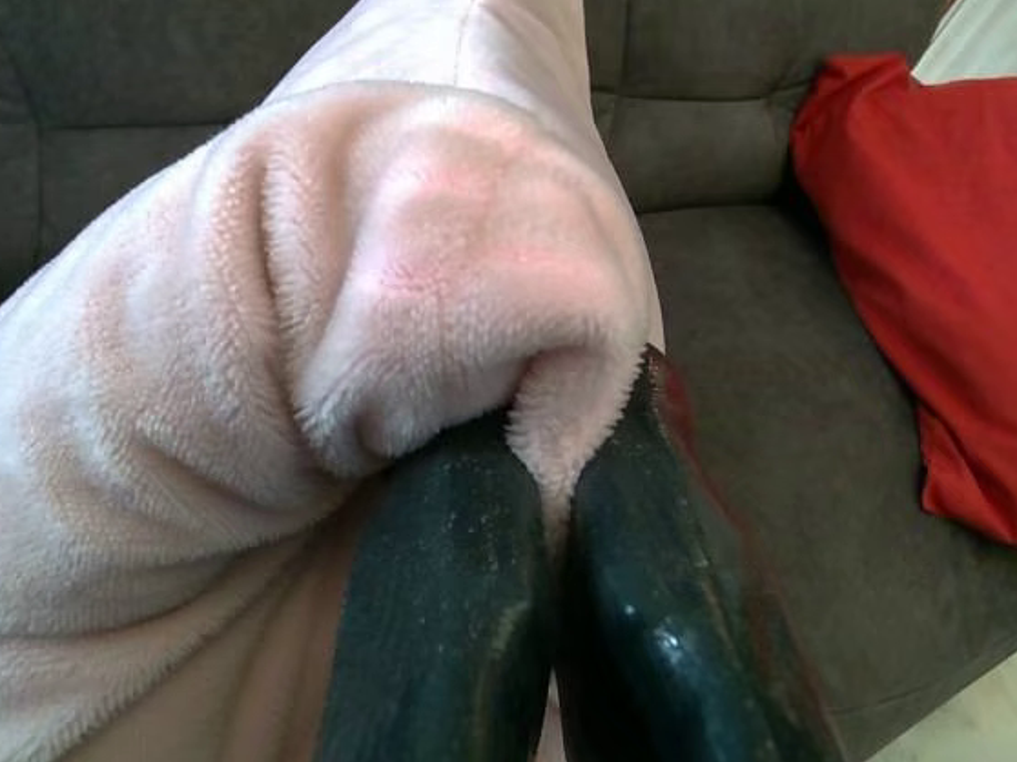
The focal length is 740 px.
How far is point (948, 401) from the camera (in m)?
0.62
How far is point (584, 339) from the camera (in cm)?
6.4
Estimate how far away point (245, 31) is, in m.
0.51
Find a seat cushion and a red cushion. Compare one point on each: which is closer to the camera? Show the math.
Seat cushion: pixel (806, 438), depth ≈ 59.5 cm
Red cushion: pixel (928, 177), depth ≈ 73.5 cm
Compare the depths: 59.5 < 73.5
Answer: seat cushion
